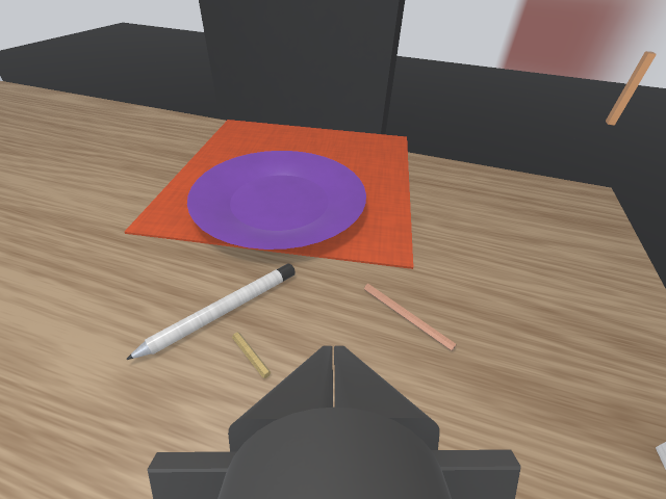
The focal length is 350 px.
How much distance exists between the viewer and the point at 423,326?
10.24 inches

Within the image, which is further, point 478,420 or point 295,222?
point 295,222

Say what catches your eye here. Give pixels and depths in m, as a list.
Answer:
- marker [212, 312]: 0.256 m
- plate [276, 200]: 0.372 m

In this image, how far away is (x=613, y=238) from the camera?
0.36 metres

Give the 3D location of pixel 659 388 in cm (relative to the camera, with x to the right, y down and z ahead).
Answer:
(22.1, 9.4, 23.6)

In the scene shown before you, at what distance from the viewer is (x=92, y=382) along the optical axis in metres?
0.22

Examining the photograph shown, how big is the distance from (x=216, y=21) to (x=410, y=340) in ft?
5.80

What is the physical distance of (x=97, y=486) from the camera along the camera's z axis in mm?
183

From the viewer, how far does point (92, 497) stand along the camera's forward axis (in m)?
0.18

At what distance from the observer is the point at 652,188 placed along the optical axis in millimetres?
2137

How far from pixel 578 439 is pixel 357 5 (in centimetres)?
155.1

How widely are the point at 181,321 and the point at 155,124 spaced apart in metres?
0.39

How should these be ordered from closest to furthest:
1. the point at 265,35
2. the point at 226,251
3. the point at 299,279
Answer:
the point at 299,279
the point at 226,251
the point at 265,35

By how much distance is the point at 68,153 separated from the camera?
44.1 cm

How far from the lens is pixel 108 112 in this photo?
53.9cm

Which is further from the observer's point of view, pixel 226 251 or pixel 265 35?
pixel 265 35

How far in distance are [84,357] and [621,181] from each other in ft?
9.25

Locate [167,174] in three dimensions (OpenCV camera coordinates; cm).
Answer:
(-19.6, -8.9, 41.4)
